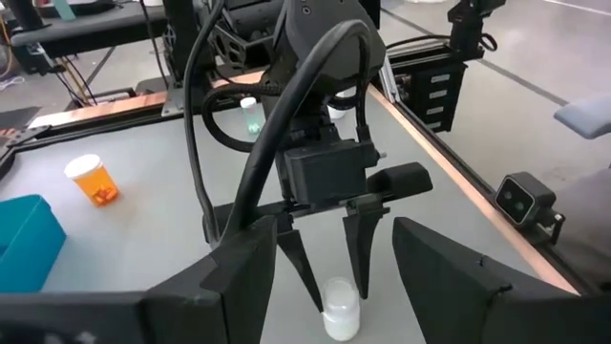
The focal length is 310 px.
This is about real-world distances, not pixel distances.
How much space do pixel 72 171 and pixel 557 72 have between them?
2.920 meters

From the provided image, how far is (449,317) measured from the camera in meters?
0.072

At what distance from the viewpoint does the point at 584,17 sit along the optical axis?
2.948 metres

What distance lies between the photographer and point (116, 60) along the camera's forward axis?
3357 millimetres

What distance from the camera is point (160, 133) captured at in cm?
59.7

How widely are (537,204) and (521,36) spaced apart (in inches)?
128.53

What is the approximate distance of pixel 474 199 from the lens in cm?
39.4

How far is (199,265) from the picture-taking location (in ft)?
0.228

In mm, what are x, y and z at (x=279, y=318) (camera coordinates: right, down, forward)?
(-29, 143, 306)

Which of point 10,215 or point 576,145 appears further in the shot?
point 576,145

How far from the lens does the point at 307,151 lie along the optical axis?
0.199 m

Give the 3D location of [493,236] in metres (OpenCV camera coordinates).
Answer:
(0.212, 0.071, 0.351)

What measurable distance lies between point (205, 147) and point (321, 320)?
1.202 feet

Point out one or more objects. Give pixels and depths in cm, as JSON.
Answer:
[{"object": "amber bottle", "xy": [94, 180], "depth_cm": 44.0}]

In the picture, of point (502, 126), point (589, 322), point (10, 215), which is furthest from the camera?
point (502, 126)

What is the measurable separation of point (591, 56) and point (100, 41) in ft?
10.455

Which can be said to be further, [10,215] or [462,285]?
[10,215]

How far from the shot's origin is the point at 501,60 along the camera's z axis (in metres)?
2.483
